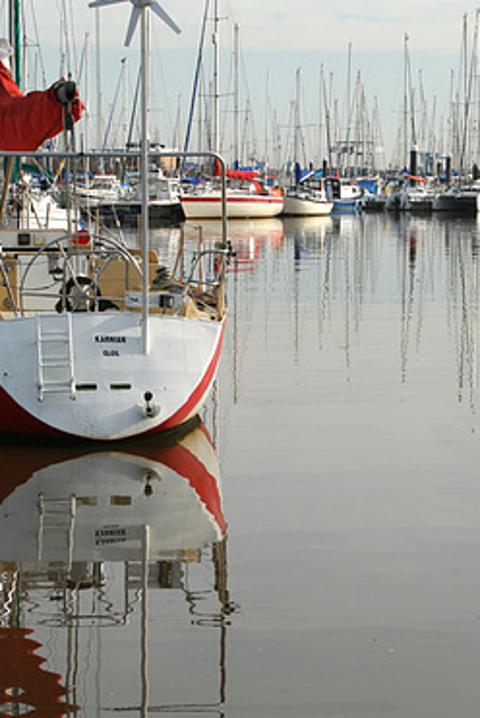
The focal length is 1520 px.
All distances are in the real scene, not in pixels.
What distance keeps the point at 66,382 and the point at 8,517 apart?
2629mm

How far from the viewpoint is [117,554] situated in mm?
9933

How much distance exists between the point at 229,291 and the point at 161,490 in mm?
19877

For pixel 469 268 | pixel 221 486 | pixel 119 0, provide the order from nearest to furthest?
pixel 221 486, pixel 119 0, pixel 469 268

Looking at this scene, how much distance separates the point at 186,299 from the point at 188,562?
5.84 meters

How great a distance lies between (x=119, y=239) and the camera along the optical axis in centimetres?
1669

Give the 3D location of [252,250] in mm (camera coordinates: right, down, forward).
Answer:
(424, -3652, 51180)

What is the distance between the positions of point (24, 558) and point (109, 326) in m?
4.07

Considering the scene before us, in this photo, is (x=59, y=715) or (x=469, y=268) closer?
(x=59, y=715)

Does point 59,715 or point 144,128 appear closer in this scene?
point 59,715

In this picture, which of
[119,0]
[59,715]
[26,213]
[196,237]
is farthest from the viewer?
[196,237]

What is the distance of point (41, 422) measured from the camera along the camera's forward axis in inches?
536

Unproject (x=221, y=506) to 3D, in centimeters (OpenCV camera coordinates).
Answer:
(-14, 110, 1141)

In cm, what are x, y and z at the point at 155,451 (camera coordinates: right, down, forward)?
(-75, 83, 1360)

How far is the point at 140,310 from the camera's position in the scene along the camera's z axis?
14679 millimetres

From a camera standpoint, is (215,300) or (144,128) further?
(215,300)

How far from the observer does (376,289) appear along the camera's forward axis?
3182cm

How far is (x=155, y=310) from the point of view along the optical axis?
14843 mm

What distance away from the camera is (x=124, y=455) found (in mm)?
13471

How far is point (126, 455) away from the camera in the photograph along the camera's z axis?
44.2 feet

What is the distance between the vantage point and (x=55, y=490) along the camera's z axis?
39.1 feet

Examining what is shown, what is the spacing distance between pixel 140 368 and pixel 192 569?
4258 mm

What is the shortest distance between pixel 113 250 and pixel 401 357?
19.9ft
